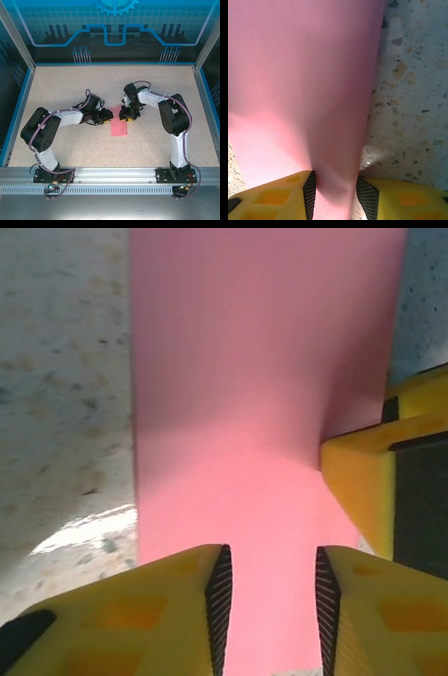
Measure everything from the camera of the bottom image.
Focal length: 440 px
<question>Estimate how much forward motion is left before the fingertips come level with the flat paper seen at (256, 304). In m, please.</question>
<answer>About 0.051 metres</answer>
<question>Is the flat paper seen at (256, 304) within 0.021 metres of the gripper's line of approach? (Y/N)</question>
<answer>N</answer>
